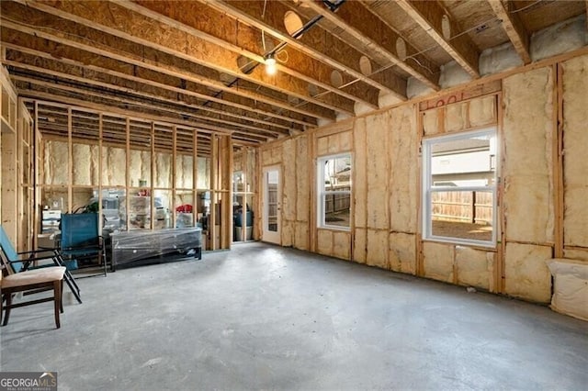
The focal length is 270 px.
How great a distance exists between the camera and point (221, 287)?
11.8 feet

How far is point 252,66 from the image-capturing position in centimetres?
326

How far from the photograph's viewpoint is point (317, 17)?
7.48 feet

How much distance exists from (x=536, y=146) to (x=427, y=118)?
4.40ft

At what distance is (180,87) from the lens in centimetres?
385

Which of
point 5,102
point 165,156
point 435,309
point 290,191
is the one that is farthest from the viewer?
point 165,156

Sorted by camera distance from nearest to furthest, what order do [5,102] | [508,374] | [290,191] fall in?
[508,374], [5,102], [290,191]

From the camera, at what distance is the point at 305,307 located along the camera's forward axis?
115 inches

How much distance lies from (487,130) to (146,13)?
3953 millimetres

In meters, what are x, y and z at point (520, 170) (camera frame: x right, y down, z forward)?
(2.68, -0.30, 3.17)

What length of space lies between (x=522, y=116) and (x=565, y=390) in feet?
9.22

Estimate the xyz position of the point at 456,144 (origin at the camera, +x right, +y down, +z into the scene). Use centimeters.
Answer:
(377, -118, 623)

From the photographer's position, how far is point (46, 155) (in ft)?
22.4

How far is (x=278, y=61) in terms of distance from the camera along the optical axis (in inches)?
120

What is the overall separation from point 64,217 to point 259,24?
13.9 ft

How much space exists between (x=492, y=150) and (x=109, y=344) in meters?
4.86

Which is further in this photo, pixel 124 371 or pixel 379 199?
pixel 379 199

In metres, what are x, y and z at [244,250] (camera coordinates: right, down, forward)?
(-1.16, 1.29, 6.31)

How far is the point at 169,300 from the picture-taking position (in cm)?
312

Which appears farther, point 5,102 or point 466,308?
point 5,102

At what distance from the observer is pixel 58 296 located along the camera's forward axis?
2424 mm

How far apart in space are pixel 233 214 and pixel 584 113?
277 inches

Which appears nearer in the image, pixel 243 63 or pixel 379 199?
pixel 243 63
